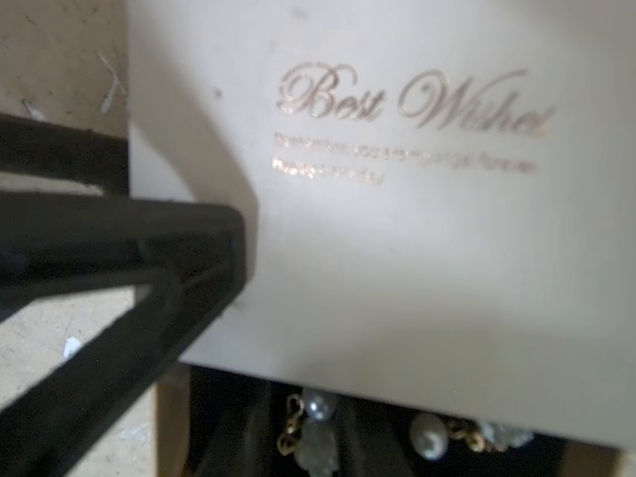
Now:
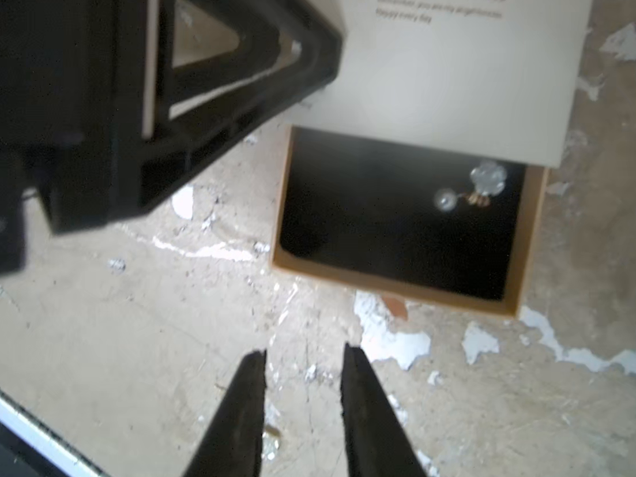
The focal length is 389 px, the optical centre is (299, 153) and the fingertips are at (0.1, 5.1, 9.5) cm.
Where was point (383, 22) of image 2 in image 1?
[291, 183]
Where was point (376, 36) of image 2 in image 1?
[282, 208]
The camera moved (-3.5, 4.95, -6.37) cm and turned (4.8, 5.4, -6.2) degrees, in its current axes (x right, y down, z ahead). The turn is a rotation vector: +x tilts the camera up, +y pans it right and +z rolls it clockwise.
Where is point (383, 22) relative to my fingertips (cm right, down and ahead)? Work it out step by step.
Match in image 1: (291, 183)
Lens distortion: small
Corrected for the turn = (291, 183) rotated by (-4.8, -5.4, 6.2) degrees = (249, 213)
Disparity in y = 213 - 22 = 191 px
Pixels from centre = 213 - 153 = 60 px
Depth = (focal length * move down - pixels from centre * move ahead) / disparity = (389 * 4.95 - 60 * (-6.37)) / 191 = (1925.55 - (-382.2)) / 191 = 2307.75 / 191 = 12.1 cm
Right of the camera ~ 2.6 cm
Down from the camera ~ -3.8 cm
From the fingertips = (right, down, depth) - fingertips = (2.6, -3.8, 12.1) - (0.1, 5.1, 9.5) = (2.5, -8.9, 2.6) cm
Is that point where the fingertips would close? no
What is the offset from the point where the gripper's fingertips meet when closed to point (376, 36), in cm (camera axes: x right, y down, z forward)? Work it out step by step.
Match in image 1: (282, 208)
Lens distortion: small
Corrected for the turn = (282, 208) rotated by (-4.8, -5.4, 6.2) degrees = (237, 238)
Disparity in y = 238 - 36 = 202 px
Pixels from centre = 238 - 153 = 85 px
Depth = (focal length * move down - pixels from centre * move ahead) / disparity = (389 * 4.95 - 85 * (-6.37)) / 202 = (1925.55 - (-541.45)) / 202 = 2467 / 202 = 12.2 cm
Right of the camera ~ 2.4 cm
Down from the camera ~ -3.4 cm
From the fingertips = (right, down, depth) - fingertips = (2.4, -3.4, 12.2) - (0.1, 5.1, 9.5) = (2.3, -8.5, 2.7) cm
Is that point where the fingertips would close? no
